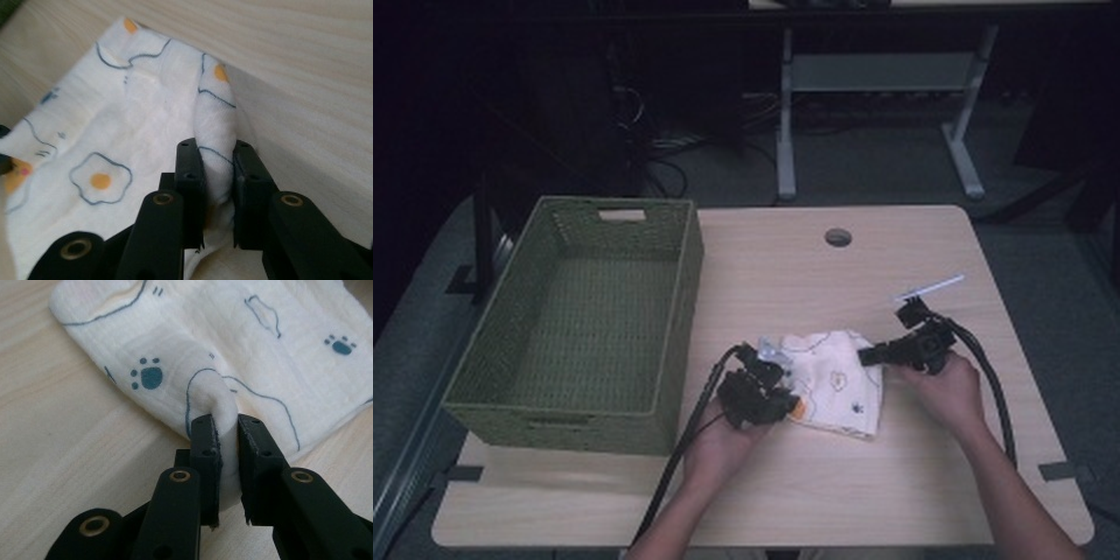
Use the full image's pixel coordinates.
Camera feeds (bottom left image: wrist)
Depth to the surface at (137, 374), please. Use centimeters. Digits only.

10.2

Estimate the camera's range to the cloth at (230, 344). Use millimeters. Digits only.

117

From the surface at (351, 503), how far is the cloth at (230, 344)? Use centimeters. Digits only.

9.7

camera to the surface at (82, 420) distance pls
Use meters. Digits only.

0.123

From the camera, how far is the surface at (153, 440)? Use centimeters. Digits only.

12.3

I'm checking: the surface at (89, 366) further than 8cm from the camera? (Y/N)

Y.

